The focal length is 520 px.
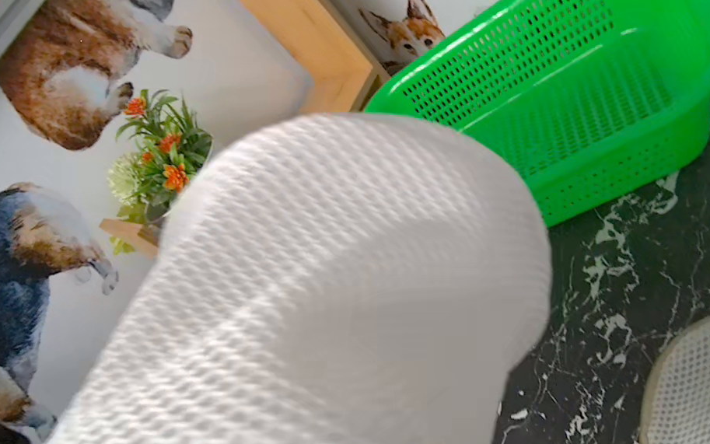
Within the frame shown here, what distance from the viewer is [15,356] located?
0.703 m

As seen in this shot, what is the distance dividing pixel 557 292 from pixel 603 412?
111 mm

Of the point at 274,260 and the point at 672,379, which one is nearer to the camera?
the point at 274,260

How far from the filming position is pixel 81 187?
2.406 feet

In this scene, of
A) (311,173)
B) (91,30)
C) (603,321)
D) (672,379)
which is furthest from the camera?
(91,30)

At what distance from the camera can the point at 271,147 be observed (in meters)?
0.165

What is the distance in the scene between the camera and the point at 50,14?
70.8cm

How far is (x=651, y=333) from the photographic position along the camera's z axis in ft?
1.221

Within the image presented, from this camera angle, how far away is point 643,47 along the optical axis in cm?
52.4

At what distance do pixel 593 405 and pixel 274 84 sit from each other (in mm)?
667

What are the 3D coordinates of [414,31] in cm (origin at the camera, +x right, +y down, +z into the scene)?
(9.7, -27.4, 83.1)

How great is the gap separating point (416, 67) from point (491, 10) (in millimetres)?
105

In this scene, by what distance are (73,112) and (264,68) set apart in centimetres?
26.6

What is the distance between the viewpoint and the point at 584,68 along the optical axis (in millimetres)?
574

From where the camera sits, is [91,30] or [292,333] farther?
[91,30]

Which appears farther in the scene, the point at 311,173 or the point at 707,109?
the point at 707,109

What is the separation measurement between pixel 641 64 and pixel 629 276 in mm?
234

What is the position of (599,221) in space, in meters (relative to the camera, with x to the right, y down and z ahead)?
(0.228, 0.000, 0.458)

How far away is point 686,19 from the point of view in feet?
1.381

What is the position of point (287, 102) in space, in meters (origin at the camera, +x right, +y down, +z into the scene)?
(-0.101, -0.175, 0.878)

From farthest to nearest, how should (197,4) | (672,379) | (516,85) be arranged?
(197,4) > (516,85) > (672,379)

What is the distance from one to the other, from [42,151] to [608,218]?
2.175ft

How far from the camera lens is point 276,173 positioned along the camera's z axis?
6.32 inches
